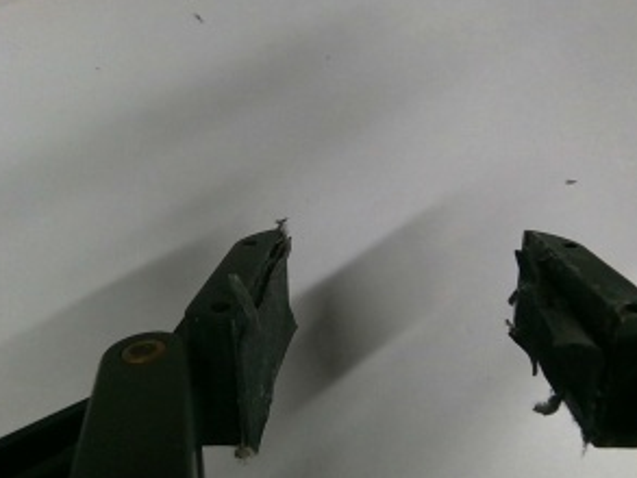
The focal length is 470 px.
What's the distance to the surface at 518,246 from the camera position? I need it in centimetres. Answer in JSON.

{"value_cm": 15.0}

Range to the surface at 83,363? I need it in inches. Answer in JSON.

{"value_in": 4.8}

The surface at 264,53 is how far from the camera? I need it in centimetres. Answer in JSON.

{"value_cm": 14.9}

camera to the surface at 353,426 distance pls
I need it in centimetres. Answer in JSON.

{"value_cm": 13.0}

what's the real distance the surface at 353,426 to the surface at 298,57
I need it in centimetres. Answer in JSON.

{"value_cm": 11.3}

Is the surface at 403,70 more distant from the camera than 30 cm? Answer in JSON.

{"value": false}

